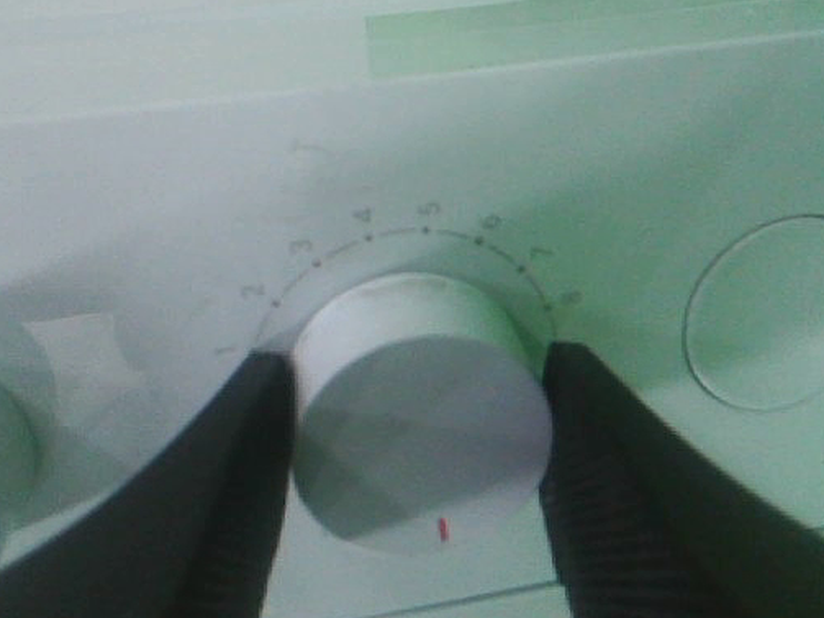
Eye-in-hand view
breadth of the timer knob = 3.3 cm
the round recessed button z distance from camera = 13.2 cm
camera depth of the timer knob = 10.8 cm
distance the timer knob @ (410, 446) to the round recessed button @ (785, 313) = 6.7 cm
